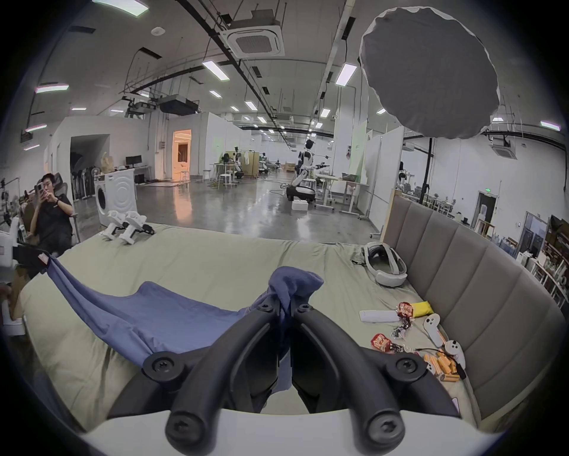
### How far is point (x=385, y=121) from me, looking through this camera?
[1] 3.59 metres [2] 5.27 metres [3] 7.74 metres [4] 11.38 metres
2

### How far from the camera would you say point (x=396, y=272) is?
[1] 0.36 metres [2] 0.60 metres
2

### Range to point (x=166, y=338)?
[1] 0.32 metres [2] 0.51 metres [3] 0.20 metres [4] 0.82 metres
1

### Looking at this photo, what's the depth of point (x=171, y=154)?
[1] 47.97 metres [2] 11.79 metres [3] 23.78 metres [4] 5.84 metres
4

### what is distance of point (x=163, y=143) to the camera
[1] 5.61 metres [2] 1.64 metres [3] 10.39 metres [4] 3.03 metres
1

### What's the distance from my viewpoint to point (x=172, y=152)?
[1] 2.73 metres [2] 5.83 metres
2

